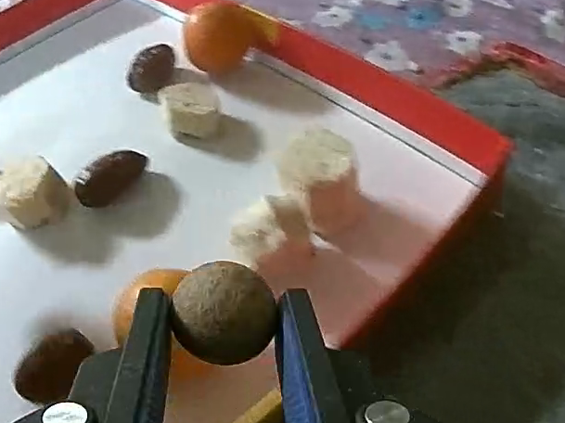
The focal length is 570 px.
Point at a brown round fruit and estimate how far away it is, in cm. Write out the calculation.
Position in the image: (224, 314)
Opposite edges: (173, 313), (276, 313)
Apparent span = 276 - 173 = 103 px
True span ~ 2.1 cm
Depth = focal length * true span / apparent span = 570 * 2.1 / 103 = 11.6 cm
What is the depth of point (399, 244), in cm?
19.4
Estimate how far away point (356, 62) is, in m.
0.23
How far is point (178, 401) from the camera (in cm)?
16.4
